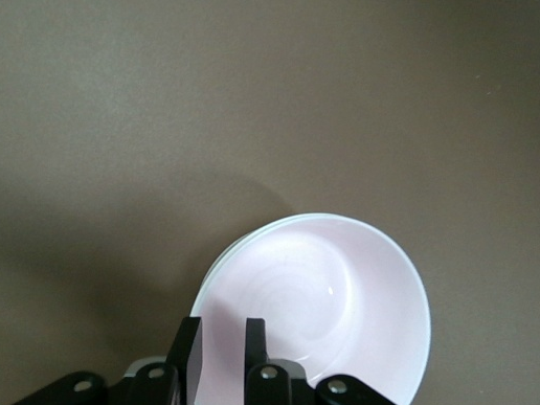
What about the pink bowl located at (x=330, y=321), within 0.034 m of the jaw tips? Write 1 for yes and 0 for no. 0
